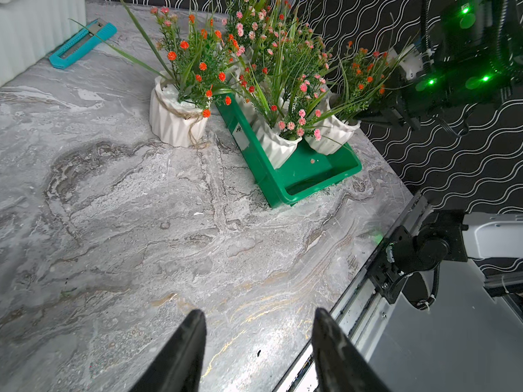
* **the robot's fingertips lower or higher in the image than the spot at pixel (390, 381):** higher
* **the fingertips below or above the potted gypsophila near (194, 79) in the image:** below
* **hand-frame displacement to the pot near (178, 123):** 12.4 cm to the left, 2.1 cm up, 29.1 cm forward
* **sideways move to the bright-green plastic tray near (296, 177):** 7.6 cm to the right
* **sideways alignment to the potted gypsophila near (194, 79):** 8.8 cm to the left
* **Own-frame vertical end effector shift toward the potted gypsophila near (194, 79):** up
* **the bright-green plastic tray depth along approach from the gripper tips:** 38.5 cm
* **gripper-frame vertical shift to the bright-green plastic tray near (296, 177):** 10.1 cm down
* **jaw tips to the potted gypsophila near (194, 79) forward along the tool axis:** 27.3 cm
